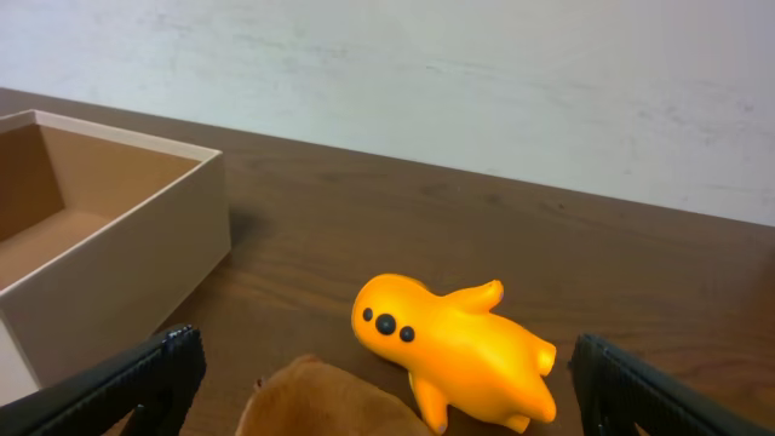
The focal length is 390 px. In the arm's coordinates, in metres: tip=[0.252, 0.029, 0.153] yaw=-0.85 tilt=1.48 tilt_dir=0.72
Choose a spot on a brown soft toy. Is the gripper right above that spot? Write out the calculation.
Brown soft toy: pixel (313, 400)
Spot straight below the gripper: below the picture
Offset right in the picture: about -0.028 m
Offset up in the picture: about 0.058 m
Picture right, in the arm's axes = (cos(yaw), sin(yaw)) = (cos(-0.85), sin(-0.85)) = (0.660, -0.751)
Picture up, in the arm's axes = (-sin(yaw), cos(yaw)) = (0.751, 0.660)
Move = offset right * picture right + offset up * picture up = -0.028 * (0.660, -0.751) + 0.058 * (0.751, 0.660) = (0.025, 0.059) m
Goal = tip + move = (0.252, 0.029) + (0.025, 0.059) = (0.277, 0.088) m
Distance to move = sqrt(0.025^2 + 0.059^2) = 0.064 m
Lined up (within 0.02 m)? 0.064 >= 0.02, so no
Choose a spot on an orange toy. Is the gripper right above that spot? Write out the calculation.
Orange toy: pixel (477, 361)
Spot straight below the gripper: below the picture
Offset right in the picture: about 0.064 m
Offset up in the picture: about 0.096 m
Picture right, in the arm's axes = (cos(yaw), sin(yaw)) = (cos(-0.85), sin(-0.85)) = (0.660, -0.751)
Picture up, in the arm's axes = (-sin(yaw), cos(yaw)) = (0.751, 0.660)
Move = offset right * picture right + offset up * picture up = 0.064 * (0.660, -0.751) + 0.096 * (0.751, 0.660) = (0.114, 0.015) m
Goal = tip + move = (0.252, 0.029) + (0.114, 0.015) = (0.366, 0.044) m
Distance to move = sqrt(0.114^2 + 0.015^2) = 0.115 m
Lined up (within 0.02 m)? 0.115 >= 0.02, so no
